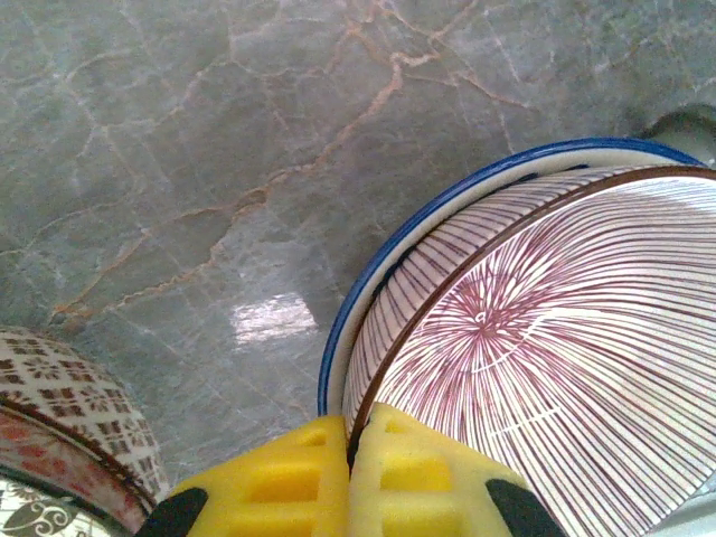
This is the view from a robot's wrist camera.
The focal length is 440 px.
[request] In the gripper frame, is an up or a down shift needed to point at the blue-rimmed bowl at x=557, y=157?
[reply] Move up.
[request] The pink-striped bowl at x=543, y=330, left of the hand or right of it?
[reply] My answer: right.
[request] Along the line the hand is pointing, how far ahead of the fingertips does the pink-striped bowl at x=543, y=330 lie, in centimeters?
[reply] Something like 4.8 cm.
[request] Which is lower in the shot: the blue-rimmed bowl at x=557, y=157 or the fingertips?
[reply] The fingertips are lower in the shot.
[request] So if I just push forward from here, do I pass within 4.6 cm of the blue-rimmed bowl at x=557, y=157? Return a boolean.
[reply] False
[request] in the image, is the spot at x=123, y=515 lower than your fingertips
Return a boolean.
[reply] True.
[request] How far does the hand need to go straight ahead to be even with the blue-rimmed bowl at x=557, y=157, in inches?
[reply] 1.2 in forward.
